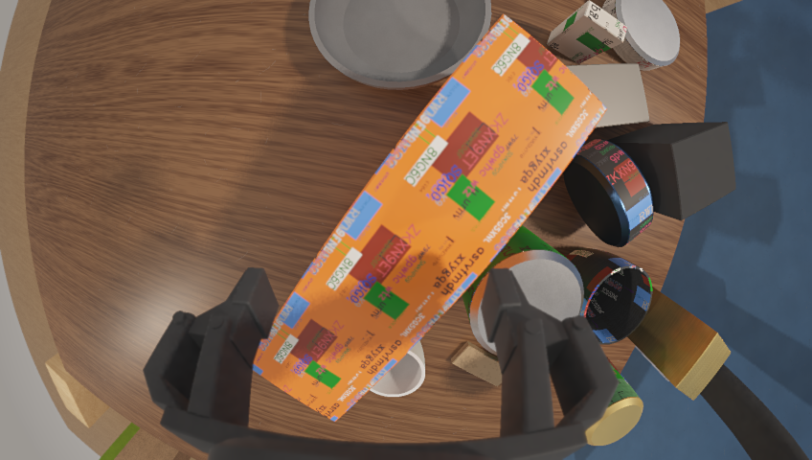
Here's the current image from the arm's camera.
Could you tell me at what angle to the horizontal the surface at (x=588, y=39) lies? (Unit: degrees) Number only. 90
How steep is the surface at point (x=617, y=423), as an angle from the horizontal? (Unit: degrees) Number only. 0
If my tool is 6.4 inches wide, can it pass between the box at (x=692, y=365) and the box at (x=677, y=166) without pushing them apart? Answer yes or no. no
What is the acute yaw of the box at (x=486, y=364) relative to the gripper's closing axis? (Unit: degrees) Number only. 34
